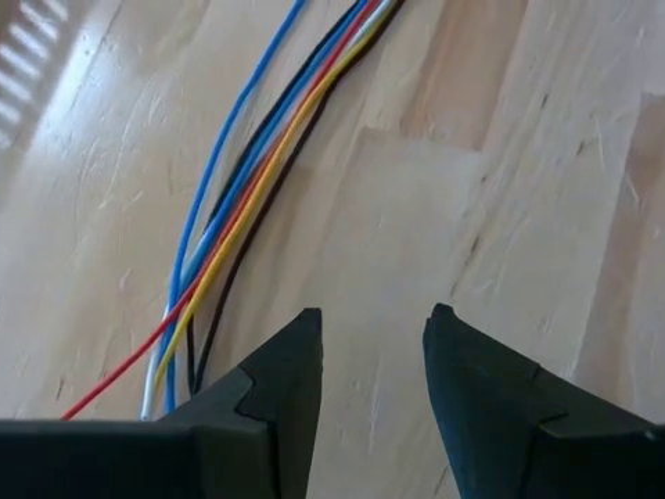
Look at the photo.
Input: How far back from the lens is point (380,183)? (in inches) Number only.
Output: 6.3
Input: Could you estimate how far point (294,323) is from the camera? (in inches) Number only.
Output: 3.8
Input: Is point (233,63) nearer to the camera than point (496,97), or the other way round?
Output: point (496,97)
Input: Point (140,130) is it farther from camera than point (448,204)? True or false?
Output: true
Input: i need the depth for point (546,392)
(in inches) Number only.
Output: 2.6
